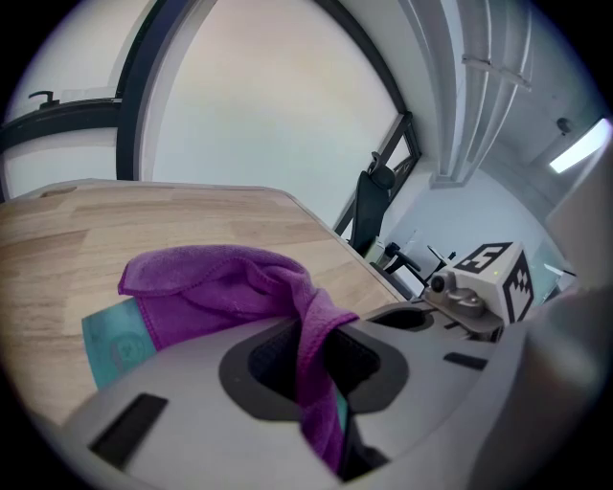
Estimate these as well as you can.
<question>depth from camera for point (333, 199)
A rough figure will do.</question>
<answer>It's roughly 133 cm from the lens.</answer>
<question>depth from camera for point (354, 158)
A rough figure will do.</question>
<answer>It's roughly 111 cm from the lens.</answer>
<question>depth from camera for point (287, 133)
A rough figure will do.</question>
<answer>It's roughly 68 cm from the lens.</answer>
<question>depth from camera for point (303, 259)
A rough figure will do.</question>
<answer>It's roughly 25 cm from the lens.</answer>
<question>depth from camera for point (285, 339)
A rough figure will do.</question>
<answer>It's roughly 8 cm from the lens.</answer>
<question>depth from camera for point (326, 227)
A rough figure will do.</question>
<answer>It's roughly 41 cm from the lens.</answer>
